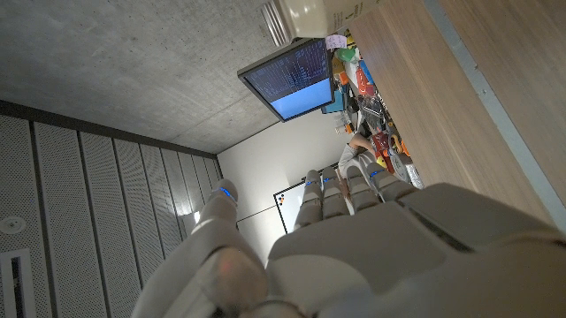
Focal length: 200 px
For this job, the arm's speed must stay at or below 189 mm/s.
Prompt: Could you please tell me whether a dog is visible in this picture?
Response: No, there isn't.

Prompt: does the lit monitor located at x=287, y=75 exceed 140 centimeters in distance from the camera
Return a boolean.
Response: False

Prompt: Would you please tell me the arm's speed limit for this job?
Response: The arm's speed limit is 189 mm/s.

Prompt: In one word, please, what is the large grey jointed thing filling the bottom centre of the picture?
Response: Hand

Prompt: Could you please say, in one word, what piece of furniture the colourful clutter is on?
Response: Table

